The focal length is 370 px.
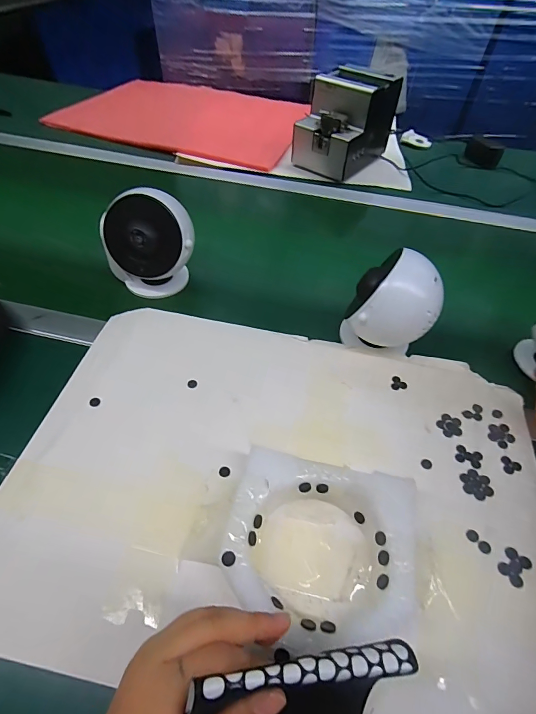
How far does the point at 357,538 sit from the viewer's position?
12.54 inches

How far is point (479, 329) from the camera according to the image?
3.280ft

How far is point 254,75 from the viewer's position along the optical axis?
984 mm

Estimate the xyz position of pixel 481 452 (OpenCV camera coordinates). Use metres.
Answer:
(0.219, 0.098, 0.380)

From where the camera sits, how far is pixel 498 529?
1.095 ft

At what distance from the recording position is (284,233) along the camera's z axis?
48.84 inches

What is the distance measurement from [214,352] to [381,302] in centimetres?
19.5

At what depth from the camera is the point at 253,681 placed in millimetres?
174

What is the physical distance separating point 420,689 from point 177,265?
1.517 ft

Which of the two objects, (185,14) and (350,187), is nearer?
(350,187)

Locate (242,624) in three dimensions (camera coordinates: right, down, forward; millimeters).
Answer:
(-14, 147, 204)

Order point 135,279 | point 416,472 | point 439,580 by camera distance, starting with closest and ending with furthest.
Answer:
point 439,580
point 416,472
point 135,279

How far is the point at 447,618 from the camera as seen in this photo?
28.9 cm

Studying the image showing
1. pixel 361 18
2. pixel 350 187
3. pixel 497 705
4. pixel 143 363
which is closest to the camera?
pixel 497 705

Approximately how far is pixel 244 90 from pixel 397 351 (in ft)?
3.094

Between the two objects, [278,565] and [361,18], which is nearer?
[278,565]

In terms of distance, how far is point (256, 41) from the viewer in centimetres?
92.9

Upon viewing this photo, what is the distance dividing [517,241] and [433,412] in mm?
724

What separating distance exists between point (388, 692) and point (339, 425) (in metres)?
0.206

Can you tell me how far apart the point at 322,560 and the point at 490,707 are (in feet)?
0.454

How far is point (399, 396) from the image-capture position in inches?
16.47

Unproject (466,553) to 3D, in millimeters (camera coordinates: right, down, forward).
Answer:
(169, 168, 317)

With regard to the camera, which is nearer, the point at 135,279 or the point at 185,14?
the point at 135,279
